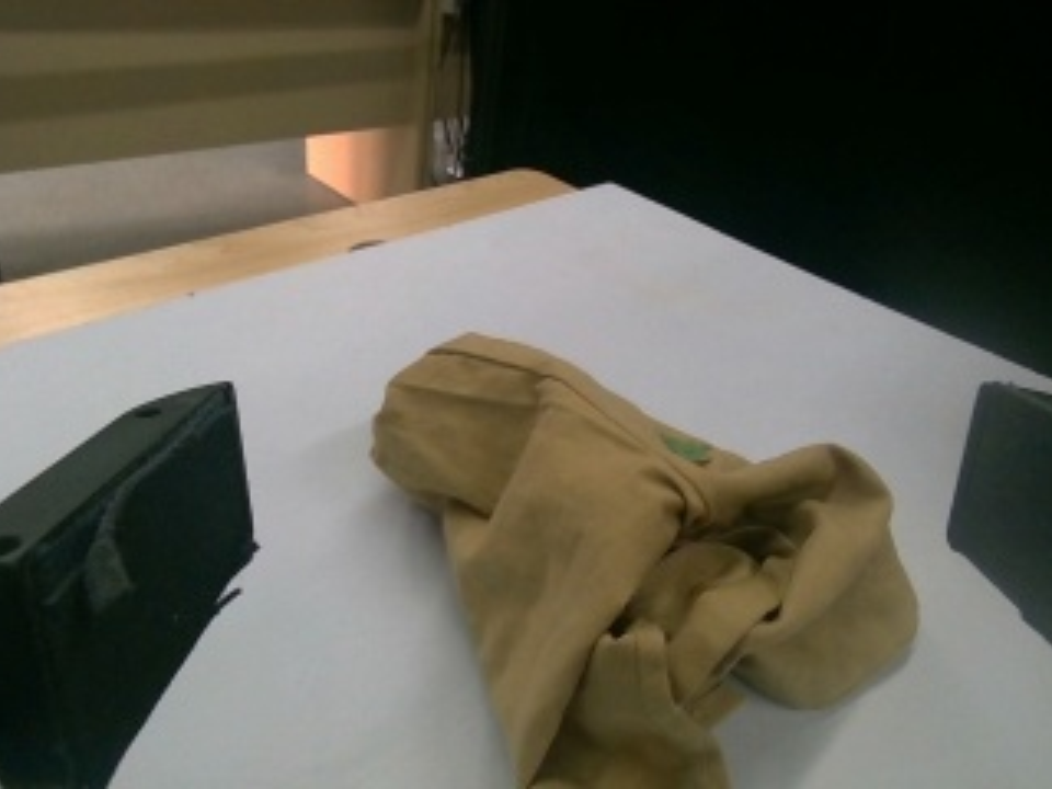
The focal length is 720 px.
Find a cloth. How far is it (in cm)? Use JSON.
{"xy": [616, 524], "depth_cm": 19.9}
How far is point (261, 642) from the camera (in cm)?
24.9
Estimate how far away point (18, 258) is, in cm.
174.3
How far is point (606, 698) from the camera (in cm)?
19.0
